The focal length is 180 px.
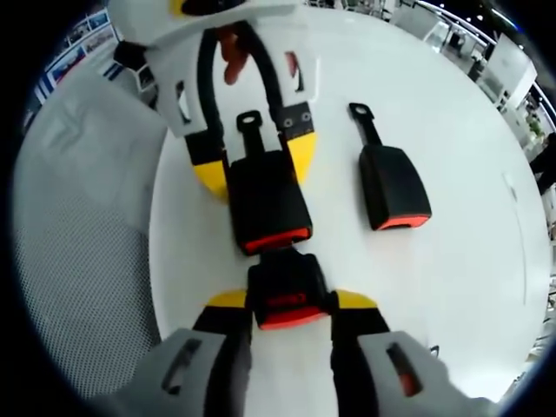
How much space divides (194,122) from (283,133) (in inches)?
2.28

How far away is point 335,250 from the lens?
136 millimetres

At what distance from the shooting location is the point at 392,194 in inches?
4.74

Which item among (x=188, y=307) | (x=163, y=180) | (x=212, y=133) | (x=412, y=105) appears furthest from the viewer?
(x=412, y=105)

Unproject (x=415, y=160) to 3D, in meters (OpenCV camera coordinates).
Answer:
(0.146, -0.058, 0.165)

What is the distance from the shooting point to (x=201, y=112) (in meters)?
0.09

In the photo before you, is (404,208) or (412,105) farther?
(412,105)

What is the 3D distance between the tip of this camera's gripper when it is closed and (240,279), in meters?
0.04

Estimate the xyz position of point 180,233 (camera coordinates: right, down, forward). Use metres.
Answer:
(-0.095, 0.020, 0.143)

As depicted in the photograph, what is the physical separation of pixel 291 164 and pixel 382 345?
0.12 m

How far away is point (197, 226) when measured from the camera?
145mm

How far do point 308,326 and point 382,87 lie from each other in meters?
0.33

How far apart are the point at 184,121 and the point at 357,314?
0.14 metres

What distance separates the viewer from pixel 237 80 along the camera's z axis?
0.22m

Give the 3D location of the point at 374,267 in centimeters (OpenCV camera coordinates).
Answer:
(7.0, 4.5, 13.0)

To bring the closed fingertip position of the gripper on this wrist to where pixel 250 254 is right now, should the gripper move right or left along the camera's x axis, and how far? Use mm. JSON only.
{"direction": "left", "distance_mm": 30}

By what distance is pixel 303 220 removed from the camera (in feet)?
0.39

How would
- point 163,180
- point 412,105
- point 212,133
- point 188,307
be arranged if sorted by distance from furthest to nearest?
point 412,105 > point 163,180 > point 188,307 > point 212,133

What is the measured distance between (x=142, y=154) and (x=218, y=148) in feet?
0.50

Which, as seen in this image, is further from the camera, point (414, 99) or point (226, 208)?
point (414, 99)

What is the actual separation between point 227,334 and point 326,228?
0.11 metres

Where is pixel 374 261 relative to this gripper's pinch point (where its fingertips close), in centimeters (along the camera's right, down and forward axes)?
(6.7, -2.1, 0.6)

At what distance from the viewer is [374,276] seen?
0.13 meters

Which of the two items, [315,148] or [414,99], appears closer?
[315,148]

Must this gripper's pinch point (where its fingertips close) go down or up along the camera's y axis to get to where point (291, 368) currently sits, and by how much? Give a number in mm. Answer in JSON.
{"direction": "down", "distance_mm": 61}

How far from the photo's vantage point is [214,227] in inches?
5.70

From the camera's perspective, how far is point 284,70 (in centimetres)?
8.1
